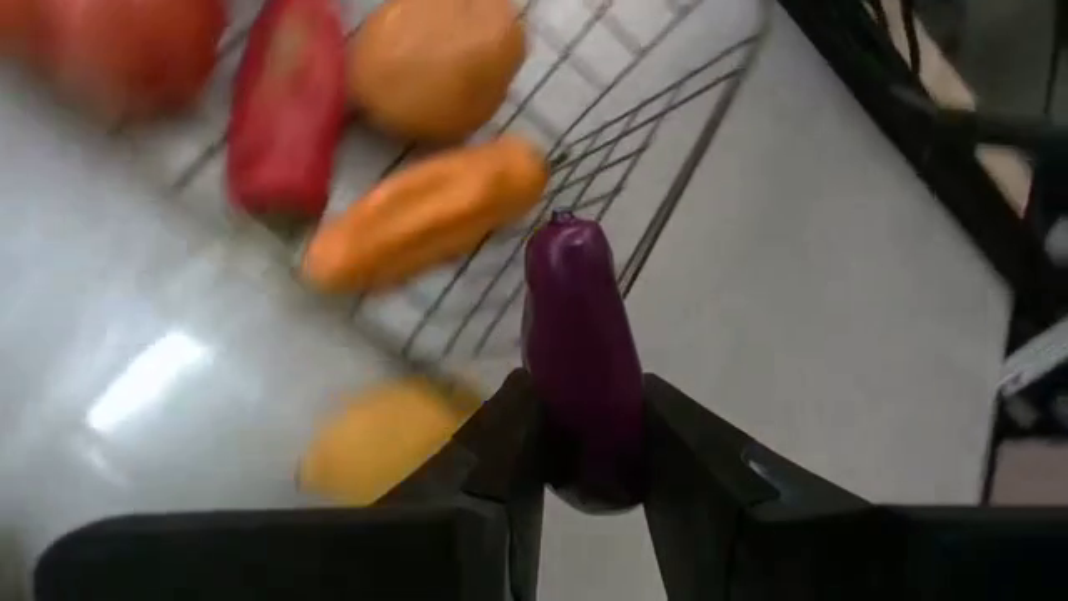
Q: With y pointing up, when moving the mouse from the dark purple eggplant to the carrot, is the vertical offset negative or positive? Return JSON.
A: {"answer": "positive"}
Q: If the gripper traveled in a straight line from the camera to each object, which trip would be shorter, the carrot or the dark purple eggplant? Return JSON.
A: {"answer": "the dark purple eggplant"}
Q: With y growing downward, would a filter keeping objects whose y is greater than the y of the carrot keep the dark purple eggplant? Return JSON.
A: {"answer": "yes"}
